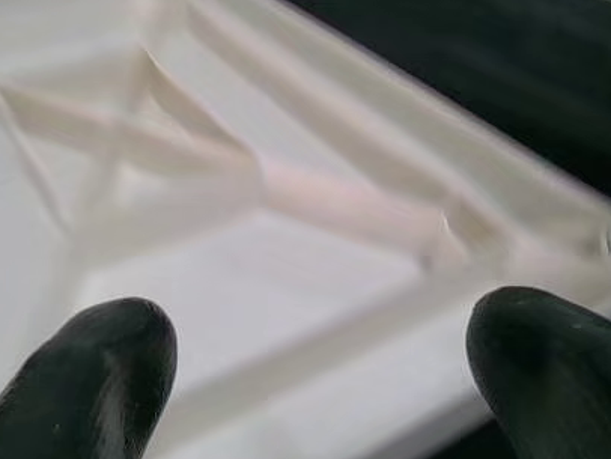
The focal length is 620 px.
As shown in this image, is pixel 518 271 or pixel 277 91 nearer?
pixel 518 271

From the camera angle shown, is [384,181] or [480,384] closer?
[480,384]

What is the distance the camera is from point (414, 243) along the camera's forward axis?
0.829 feet

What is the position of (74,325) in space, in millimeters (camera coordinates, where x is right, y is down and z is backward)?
(-32, 13, -83)

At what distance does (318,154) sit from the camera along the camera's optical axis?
0.961 ft

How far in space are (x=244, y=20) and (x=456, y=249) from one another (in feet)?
0.771

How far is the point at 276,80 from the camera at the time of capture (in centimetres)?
34.7

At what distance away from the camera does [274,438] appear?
176mm

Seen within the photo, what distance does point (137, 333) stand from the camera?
85 mm

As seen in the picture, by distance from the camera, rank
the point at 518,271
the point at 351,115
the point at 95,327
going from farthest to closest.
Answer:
the point at 351,115 → the point at 518,271 → the point at 95,327

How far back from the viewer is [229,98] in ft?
1.092

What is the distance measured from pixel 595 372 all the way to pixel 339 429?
4.67 inches

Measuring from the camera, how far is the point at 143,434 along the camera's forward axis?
3.33 inches

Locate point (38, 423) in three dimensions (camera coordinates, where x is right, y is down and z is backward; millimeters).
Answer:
(-28, 20, -60)

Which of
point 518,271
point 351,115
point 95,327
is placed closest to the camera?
point 95,327

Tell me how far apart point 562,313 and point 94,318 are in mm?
66

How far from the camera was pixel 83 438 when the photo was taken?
6.2 cm

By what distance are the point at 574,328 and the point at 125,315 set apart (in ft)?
0.202

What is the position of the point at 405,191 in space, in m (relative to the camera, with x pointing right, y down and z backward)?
(0.045, -0.017, -0.283)

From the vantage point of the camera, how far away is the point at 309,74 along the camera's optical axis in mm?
352

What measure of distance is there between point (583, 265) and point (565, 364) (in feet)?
0.578

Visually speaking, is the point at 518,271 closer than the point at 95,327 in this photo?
No

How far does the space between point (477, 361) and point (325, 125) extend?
0.228 metres
